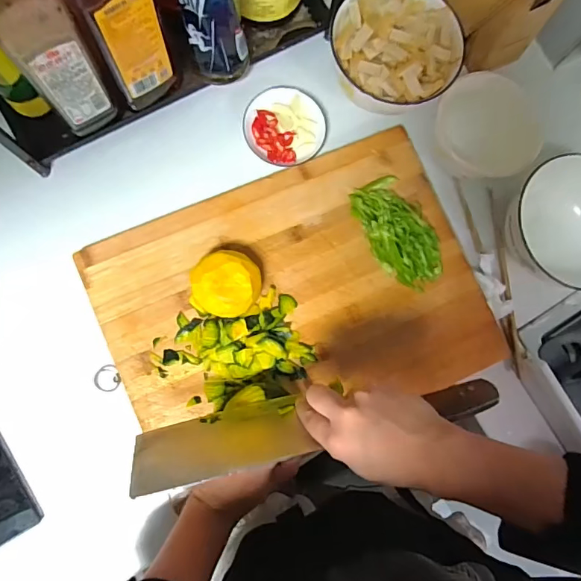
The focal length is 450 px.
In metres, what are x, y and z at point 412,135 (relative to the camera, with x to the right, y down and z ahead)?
(0.154, -0.196, 0.563)

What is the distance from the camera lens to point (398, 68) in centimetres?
48.2

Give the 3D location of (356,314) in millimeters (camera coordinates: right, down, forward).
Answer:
(76, 28, 512)

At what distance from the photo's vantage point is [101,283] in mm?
489

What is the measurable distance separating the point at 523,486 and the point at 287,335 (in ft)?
0.89

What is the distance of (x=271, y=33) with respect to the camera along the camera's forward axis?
1.789 ft

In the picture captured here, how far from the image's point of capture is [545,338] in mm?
553

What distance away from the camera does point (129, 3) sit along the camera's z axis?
379mm

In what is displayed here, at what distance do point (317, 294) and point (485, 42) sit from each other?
1.189 ft

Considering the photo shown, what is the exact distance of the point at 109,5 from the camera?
1.211ft

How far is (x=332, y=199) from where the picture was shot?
1.718 ft

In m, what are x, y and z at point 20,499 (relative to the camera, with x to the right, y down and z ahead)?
(-0.281, 0.218, 0.465)

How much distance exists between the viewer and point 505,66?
55.5 cm

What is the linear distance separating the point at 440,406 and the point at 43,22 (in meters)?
0.49

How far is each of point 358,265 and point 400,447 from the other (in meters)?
0.24

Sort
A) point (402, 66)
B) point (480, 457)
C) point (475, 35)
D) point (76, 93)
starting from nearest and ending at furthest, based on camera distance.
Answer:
point (480, 457) < point (76, 93) < point (402, 66) < point (475, 35)

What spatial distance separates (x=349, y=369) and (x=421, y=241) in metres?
0.17

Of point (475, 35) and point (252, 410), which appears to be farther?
point (475, 35)

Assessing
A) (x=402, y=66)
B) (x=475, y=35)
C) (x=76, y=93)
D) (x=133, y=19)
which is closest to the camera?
(x=133, y=19)

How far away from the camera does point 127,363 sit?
0.48 metres

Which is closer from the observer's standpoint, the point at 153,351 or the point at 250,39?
the point at 153,351

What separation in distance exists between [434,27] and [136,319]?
1.478ft

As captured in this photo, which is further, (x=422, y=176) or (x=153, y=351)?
(x=422, y=176)
